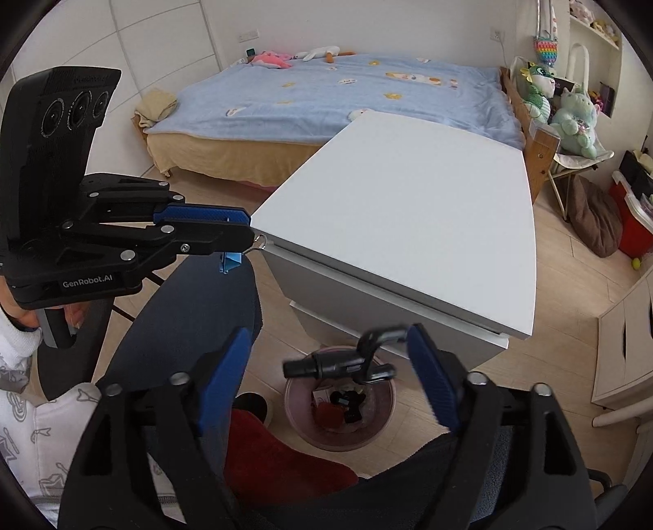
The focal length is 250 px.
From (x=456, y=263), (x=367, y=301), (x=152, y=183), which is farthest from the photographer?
(x=367, y=301)

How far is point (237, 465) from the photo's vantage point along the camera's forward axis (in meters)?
0.235

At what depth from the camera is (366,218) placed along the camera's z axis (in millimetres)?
279

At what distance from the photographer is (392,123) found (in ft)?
1.377

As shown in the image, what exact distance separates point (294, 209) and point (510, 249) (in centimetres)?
26.4

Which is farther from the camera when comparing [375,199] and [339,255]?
[375,199]

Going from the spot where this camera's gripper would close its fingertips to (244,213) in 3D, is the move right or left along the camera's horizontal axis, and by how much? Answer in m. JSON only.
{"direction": "left", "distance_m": 0.051}

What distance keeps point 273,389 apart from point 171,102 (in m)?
1.545

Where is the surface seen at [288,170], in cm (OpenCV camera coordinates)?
(-12.3, -30.5, 77.4)

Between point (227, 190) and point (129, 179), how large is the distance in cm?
114.6

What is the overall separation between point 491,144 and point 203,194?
129.3 cm

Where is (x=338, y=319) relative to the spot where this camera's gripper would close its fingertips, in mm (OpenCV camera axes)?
(20, 54, 278)

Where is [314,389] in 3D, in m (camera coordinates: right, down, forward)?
(-0.029, 0.308, 0.562)

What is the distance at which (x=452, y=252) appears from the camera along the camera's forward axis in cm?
23.7

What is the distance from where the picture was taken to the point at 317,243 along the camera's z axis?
268mm

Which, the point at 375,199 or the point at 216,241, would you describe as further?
the point at 375,199

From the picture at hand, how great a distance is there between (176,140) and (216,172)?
30.5 centimetres

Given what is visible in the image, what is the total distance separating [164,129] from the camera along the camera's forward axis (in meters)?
0.964

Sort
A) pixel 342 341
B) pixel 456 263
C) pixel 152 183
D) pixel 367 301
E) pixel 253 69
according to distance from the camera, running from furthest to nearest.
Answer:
pixel 253 69 > pixel 342 341 > pixel 367 301 > pixel 456 263 > pixel 152 183

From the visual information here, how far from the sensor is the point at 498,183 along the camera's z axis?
29.1cm

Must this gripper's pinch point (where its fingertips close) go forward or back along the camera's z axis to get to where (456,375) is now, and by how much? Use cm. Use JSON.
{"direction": "back", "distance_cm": 5.4}

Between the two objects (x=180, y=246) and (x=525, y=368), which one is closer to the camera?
(x=180, y=246)

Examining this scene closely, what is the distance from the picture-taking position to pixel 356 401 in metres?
0.538

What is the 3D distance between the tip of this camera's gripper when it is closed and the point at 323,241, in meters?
0.152

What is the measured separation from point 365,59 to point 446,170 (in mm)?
1386

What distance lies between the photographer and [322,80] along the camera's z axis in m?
0.940

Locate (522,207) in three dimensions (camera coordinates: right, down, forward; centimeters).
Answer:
(26.8, -7.7, 26.0)
